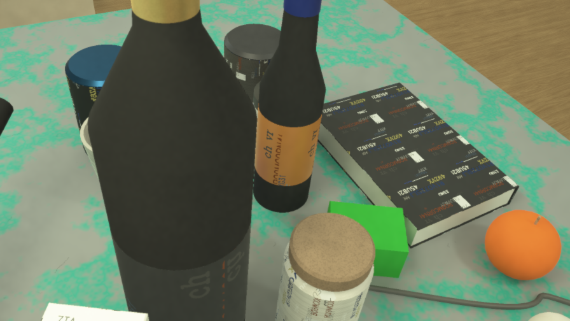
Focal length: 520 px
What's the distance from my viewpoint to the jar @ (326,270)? About 13.5 inches
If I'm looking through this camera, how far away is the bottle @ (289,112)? About 17.8 inches
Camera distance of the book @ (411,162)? About 22.6 inches
